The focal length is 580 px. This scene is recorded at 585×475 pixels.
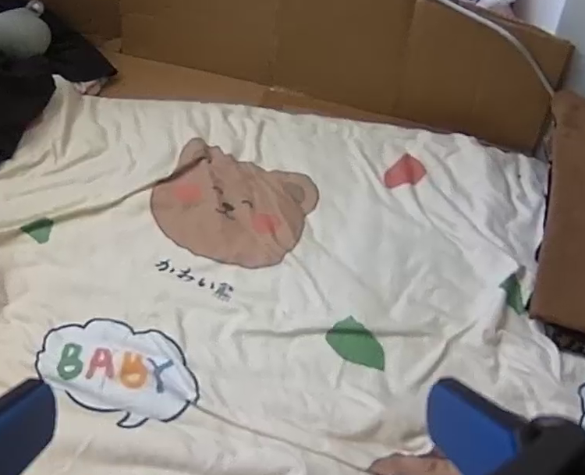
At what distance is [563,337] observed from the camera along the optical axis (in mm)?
624

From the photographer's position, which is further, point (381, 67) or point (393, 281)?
point (381, 67)

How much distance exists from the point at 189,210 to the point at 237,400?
0.270m

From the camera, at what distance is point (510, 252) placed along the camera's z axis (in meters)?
0.713

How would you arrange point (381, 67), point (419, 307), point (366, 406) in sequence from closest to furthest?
point (366, 406) → point (419, 307) → point (381, 67)

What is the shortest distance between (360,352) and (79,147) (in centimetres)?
49.0

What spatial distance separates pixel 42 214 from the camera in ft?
2.276

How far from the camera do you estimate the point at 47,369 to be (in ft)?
1.838

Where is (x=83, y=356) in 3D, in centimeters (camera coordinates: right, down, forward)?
(-22.2, 12.7, 57.5)

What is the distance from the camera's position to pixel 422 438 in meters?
0.545

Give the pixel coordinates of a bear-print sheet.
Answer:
(285, 323)

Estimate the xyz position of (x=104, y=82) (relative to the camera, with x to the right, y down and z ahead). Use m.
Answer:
(-0.320, -0.269, 0.927)

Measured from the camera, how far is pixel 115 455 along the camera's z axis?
0.504 metres

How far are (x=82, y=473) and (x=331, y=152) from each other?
0.546 metres

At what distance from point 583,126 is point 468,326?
32.1cm

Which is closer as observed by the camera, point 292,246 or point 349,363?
point 349,363

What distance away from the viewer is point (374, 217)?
2.450 feet

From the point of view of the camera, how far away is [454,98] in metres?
0.845
